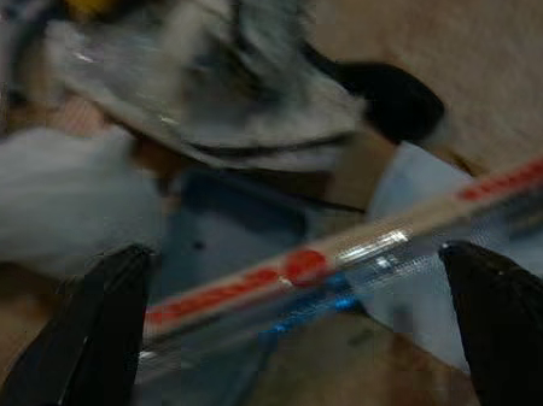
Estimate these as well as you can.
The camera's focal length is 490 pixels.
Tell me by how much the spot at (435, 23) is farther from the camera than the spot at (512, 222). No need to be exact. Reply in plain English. That's about 34 millimetres.
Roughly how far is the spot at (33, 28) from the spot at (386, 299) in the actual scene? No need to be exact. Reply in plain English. It comes to 174 millimetres.
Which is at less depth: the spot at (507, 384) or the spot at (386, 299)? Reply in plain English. The spot at (507, 384) is the nearer one.
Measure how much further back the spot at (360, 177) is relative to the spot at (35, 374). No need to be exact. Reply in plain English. It's 89 millimetres deeper.
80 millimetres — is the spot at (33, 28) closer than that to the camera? no
